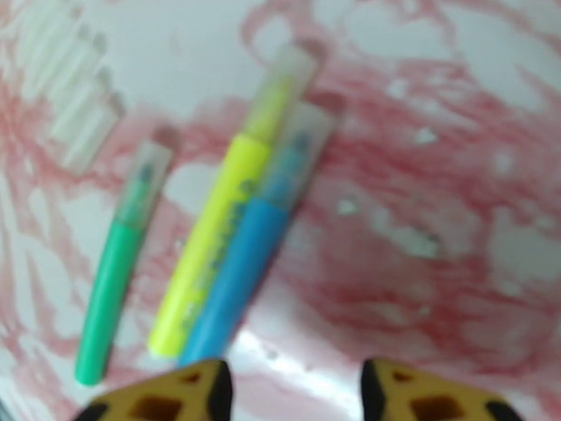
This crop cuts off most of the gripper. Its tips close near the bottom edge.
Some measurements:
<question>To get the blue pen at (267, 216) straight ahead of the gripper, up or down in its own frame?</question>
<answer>To aim directly at the blue pen at (267, 216), the end effector must shift, in its own frame, up.</answer>
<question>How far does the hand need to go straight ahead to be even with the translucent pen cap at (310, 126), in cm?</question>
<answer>About 6.7 cm.</answer>
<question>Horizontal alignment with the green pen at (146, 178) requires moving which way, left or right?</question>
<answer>Hmm, left.</answer>
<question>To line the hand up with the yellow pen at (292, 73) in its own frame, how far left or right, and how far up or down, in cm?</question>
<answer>The gripper should go 0.5 cm left and 6.3 cm up.</answer>
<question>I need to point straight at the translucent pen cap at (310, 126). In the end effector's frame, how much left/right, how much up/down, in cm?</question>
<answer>Move 0.1 cm right and 4.6 cm up.</answer>
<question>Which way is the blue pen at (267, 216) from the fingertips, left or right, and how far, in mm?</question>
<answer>13 mm left.</answer>
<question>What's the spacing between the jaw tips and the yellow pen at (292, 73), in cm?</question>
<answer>10.2 cm, roughly.</answer>
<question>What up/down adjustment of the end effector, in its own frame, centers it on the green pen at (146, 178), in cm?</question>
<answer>The gripper's vertical error to the green pen at (146, 178), expressed in its own frame, is 2.4 cm up.</answer>
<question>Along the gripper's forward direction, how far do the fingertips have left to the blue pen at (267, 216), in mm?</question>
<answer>Roughly 51 mm.</answer>
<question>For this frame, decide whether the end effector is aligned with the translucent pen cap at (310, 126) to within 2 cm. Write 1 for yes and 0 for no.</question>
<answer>0</answer>
